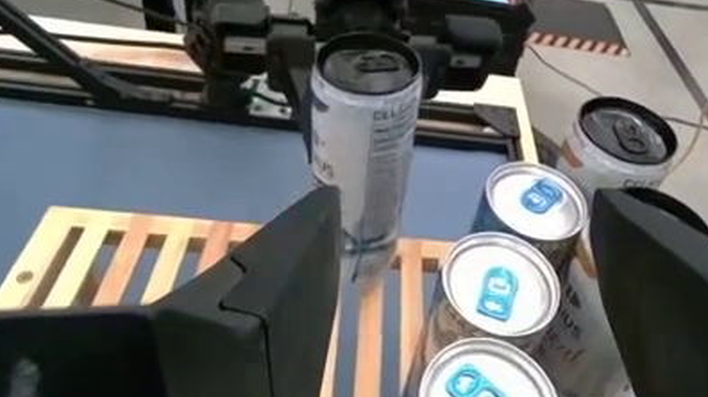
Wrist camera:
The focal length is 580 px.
the can seen at (367, 83) distance from lens (centimeters) = 29.6
the can seen at (367, 83) grip opening (centimeters) = 5.6
